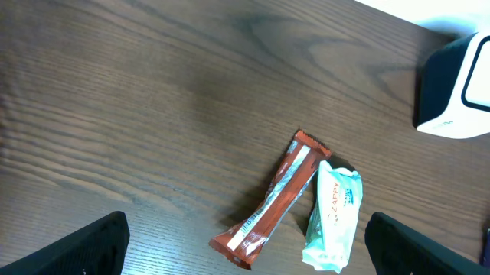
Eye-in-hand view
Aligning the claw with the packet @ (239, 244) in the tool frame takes 1cm to the left and 14cm down.
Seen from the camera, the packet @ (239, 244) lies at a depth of 25cm.
